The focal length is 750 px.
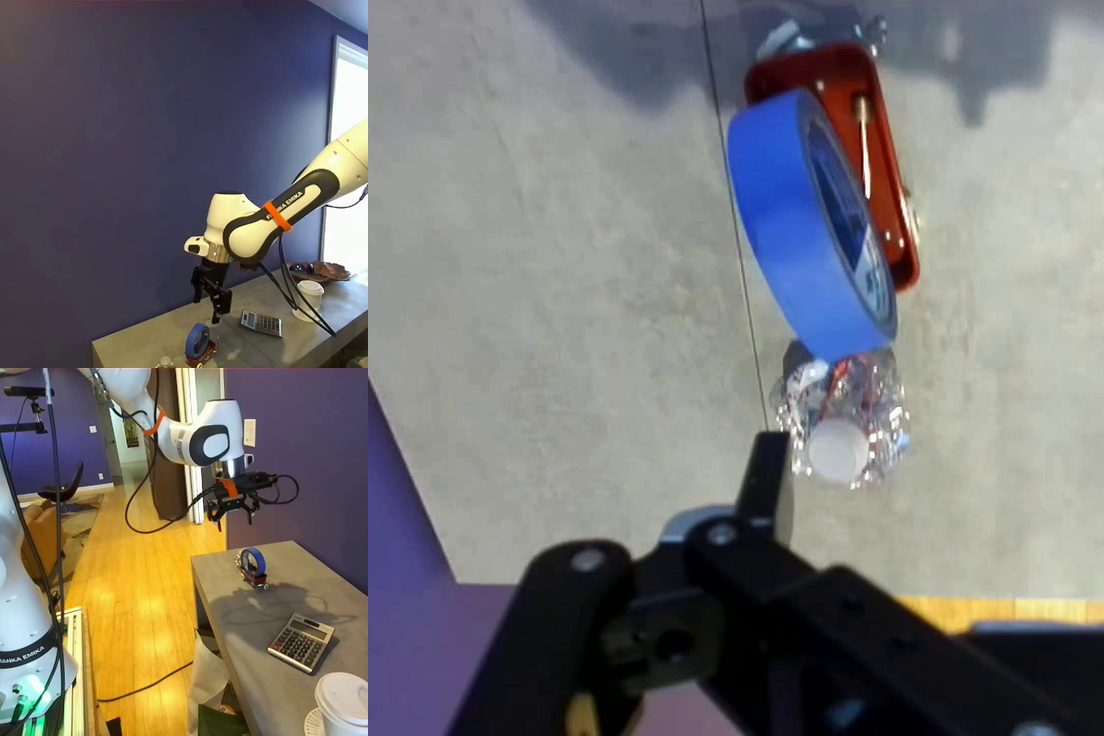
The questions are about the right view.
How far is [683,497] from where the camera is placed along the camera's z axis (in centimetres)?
43.6

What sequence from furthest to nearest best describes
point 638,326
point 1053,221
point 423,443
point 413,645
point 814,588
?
1. point 413,645
2. point 423,443
3. point 638,326
4. point 1053,221
5. point 814,588

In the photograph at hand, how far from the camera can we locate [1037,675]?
0.078 metres

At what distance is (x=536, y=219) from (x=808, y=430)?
0.166 metres

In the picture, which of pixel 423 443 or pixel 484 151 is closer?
pixel 484 151

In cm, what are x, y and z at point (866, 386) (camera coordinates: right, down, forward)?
(6.3, 0.9, 35.3)

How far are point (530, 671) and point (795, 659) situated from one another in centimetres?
3.1

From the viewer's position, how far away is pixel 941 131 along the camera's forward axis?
12.28 inches

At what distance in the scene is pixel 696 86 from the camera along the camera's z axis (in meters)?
0.334

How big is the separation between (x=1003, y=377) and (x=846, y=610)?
28.8 centimetres

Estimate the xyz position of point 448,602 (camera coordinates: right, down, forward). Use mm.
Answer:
(-184, 153, 522)

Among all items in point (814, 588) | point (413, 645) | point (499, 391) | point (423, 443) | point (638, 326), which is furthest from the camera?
point (413, 645)

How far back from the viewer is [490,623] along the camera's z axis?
0.558 m

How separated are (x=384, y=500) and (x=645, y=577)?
413mm

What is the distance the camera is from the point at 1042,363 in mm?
343

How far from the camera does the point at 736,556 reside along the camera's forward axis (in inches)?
4.36

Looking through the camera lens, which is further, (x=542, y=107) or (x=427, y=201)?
(x=427, y=201)

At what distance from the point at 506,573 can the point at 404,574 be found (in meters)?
0.056

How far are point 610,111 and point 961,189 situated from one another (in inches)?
6.35

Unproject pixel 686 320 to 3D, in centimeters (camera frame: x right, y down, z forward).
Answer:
(-2.4, -2.4, 38.5)

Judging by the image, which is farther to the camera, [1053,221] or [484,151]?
[484,151]

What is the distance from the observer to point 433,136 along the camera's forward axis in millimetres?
379

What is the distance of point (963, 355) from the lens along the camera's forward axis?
1.155 feet
